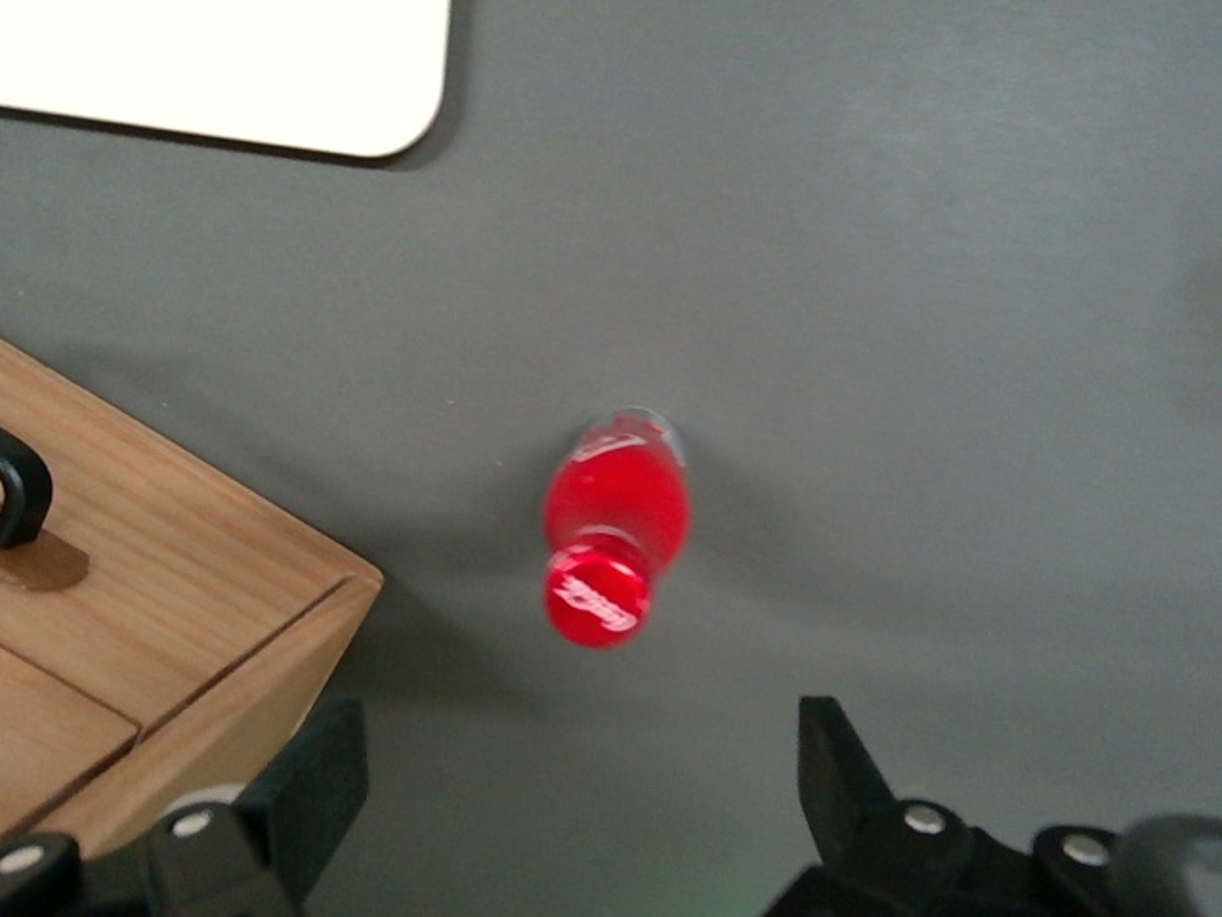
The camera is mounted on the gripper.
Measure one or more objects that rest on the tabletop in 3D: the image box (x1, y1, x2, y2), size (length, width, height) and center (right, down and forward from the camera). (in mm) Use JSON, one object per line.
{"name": "red bottle", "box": [544, 409, 689, 648], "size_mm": [47, 38, 185], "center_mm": [3, 10, 275]}

